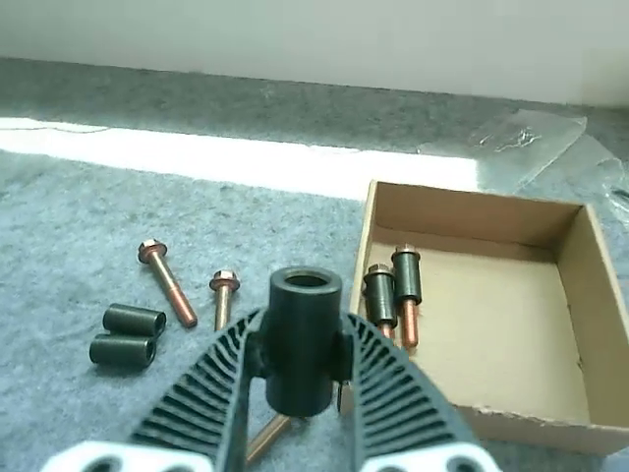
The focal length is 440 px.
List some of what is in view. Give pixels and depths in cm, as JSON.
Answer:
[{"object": "box", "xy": [462, 214], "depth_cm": 32.7}, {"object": "sleeve", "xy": [302, 340], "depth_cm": 11.4}]

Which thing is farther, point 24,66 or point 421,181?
point 24,66

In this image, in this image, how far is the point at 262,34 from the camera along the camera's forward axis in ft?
1.506

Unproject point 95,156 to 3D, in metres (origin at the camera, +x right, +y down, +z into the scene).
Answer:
(-0.209, -0.073, 0.404)

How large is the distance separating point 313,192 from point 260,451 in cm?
20.9

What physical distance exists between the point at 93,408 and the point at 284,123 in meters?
0.295

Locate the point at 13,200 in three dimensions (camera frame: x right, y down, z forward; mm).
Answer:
(-258, -30, 366)

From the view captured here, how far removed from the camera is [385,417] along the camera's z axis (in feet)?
0.283

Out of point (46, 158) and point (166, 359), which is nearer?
point (166, 359)

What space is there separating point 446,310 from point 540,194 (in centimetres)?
14.8

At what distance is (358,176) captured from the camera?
393 millimetres

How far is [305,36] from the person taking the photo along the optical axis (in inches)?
17.90

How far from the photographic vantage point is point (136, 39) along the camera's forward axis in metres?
0.481

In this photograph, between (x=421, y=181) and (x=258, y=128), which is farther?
(x=258, y=128)

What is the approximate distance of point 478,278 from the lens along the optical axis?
12.58 inches

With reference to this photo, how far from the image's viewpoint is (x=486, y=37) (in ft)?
1.418

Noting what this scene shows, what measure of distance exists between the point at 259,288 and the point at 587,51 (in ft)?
1.268

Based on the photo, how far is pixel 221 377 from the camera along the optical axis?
98 millimetres
